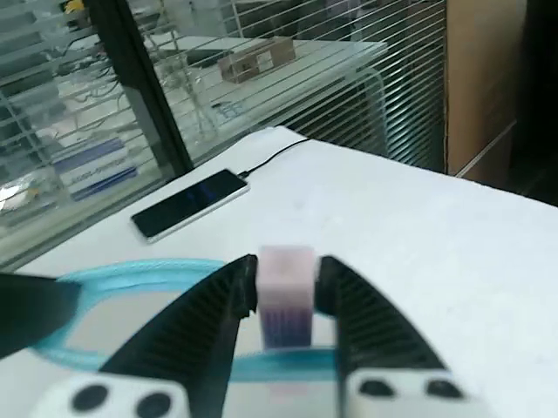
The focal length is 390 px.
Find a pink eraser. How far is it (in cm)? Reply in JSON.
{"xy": [286, 300], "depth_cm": 12.4}
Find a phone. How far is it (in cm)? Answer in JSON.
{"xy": [189, 205], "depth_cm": 55.7}
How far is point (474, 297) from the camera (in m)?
0.35
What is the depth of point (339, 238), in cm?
44.9
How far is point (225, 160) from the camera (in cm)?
65.6
